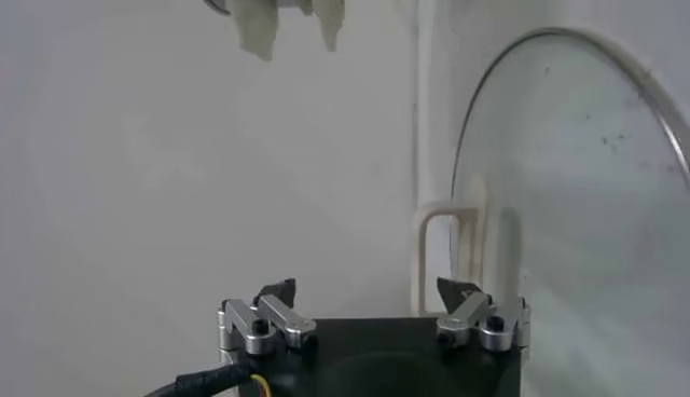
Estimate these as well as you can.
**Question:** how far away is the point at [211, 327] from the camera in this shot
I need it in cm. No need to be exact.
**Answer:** 71 centimetres

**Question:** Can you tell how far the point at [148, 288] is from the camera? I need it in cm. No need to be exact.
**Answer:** 70 centimetres

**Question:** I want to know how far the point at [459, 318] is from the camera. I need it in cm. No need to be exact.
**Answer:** 16 centimetres

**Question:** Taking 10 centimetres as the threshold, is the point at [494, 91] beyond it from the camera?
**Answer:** Yes

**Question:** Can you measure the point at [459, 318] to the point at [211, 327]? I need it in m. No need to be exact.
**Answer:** 0.67 metres

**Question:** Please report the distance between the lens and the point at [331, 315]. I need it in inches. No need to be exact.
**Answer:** 28 inches

